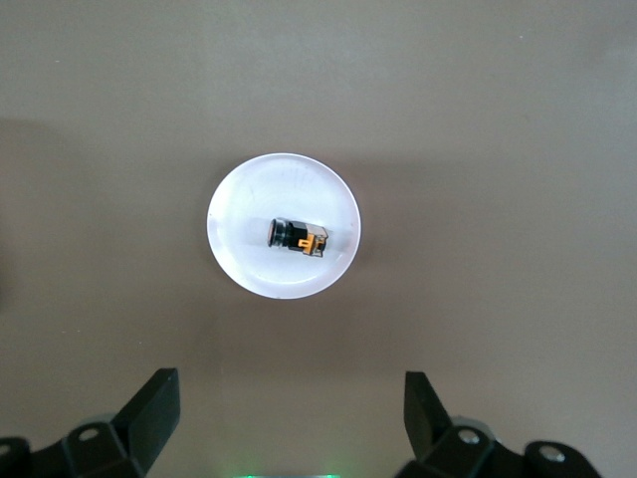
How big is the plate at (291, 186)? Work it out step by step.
Actual span ≈ 18.6 cm
Edges: (207, 226), (360, 226)
Span in the image = 360 − 207 = 153 px
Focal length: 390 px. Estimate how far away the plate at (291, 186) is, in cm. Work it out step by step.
Depth = focal length × actual span ÷ span in the image = 390 × 18.6 ÷ 153 = 47.4 cm
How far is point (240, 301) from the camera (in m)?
0.517
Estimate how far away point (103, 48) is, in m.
0.413
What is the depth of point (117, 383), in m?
0.556
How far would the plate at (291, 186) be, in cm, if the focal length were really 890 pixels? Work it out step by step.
Depth = focal length × actual span ÷ span in the image = 890 × 18.6 ÷ 153 = 108.2 cm
